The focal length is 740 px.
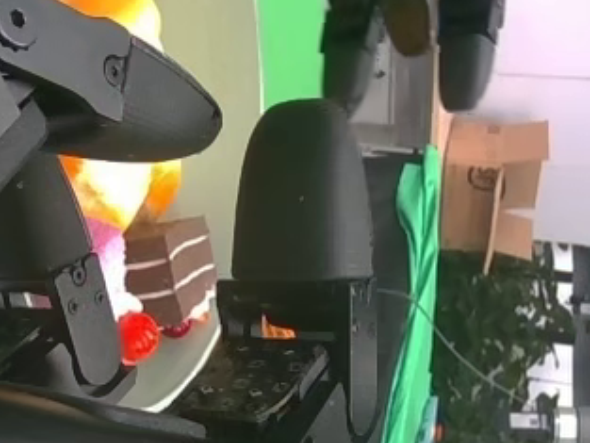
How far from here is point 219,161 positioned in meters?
0.336

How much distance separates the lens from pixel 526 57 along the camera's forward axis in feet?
8.768

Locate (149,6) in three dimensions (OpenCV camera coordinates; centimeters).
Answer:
(-5.0, -7.3, 25.7)

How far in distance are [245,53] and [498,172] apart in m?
2.389

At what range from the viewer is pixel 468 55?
335 mm

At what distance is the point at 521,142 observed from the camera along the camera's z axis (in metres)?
2.676

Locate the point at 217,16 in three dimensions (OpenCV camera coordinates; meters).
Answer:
(-0.034, -0.088, 0.324)

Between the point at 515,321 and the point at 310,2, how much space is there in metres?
4.738

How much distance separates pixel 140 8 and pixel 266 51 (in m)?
0.414

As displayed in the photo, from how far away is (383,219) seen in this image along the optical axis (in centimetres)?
133.8

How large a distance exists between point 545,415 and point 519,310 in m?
4.064

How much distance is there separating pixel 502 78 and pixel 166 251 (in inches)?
103.79

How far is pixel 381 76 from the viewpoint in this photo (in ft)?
8.255

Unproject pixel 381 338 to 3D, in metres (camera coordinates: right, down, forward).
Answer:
(0.137, 0.187, 1.161)

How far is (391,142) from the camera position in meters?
2.657

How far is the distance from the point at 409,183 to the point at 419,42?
1061 mm

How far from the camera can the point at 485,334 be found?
5.190 m

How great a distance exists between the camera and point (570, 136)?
2824mm
